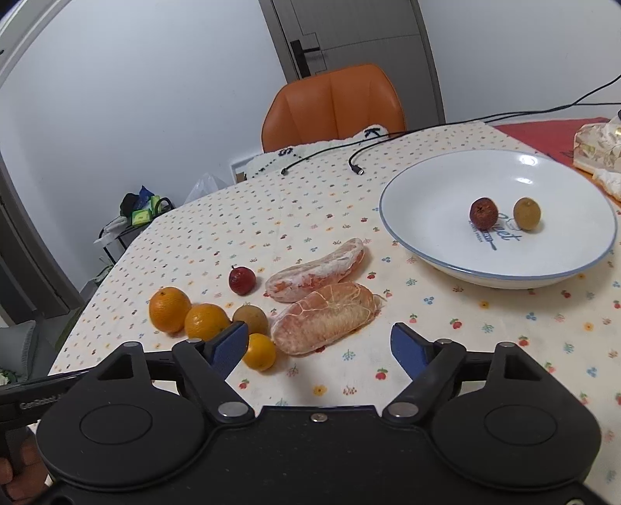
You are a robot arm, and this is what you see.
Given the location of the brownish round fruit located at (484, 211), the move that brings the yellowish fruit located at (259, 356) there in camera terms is 17.2 cm to the right, 10.0 cm up and 3.6 cm forward.
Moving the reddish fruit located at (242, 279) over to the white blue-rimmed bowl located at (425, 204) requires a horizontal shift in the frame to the right.
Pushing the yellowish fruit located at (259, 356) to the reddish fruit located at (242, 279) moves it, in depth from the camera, farther
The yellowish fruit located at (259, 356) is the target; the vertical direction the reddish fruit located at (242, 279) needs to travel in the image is down.
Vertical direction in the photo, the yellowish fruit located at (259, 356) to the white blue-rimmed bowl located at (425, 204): up.
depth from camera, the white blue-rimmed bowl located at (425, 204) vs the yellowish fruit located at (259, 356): farther
